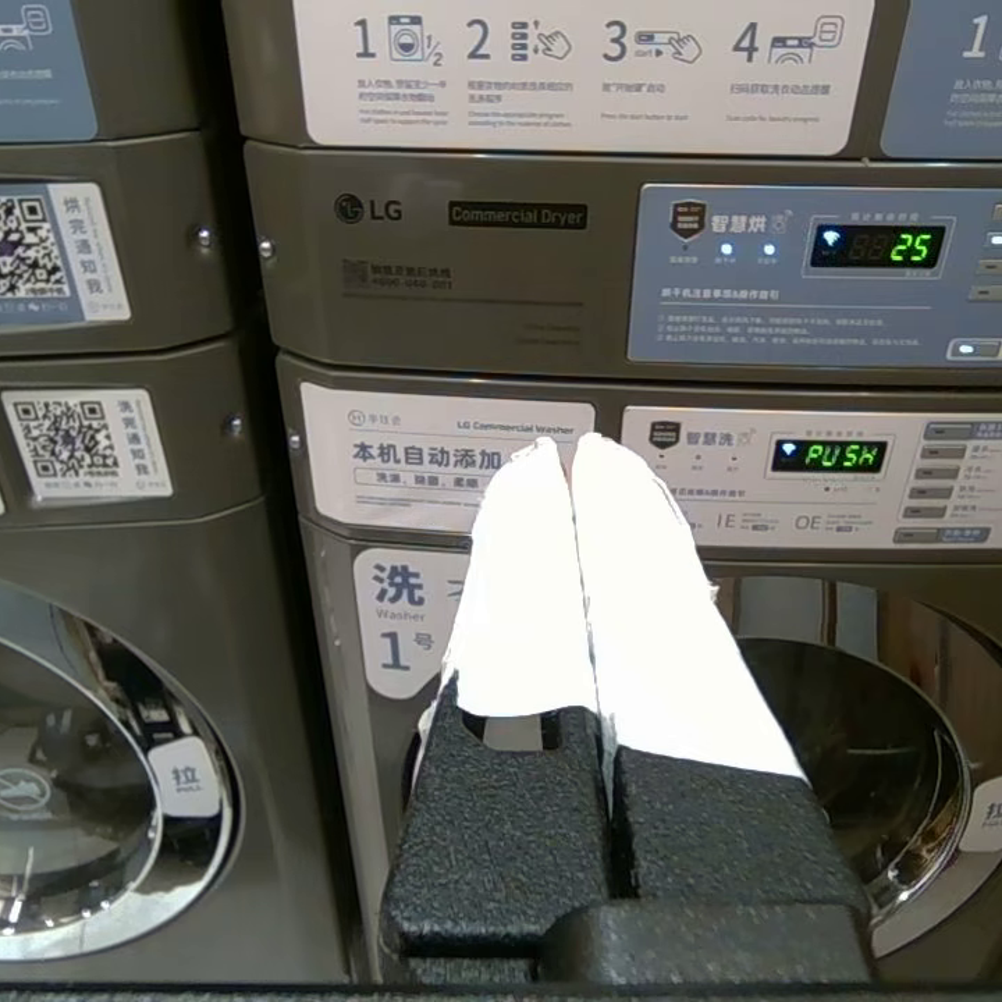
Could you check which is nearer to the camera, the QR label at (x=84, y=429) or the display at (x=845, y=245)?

I'd say the display.

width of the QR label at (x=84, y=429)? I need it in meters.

Around 0.097 metres, I'd say.

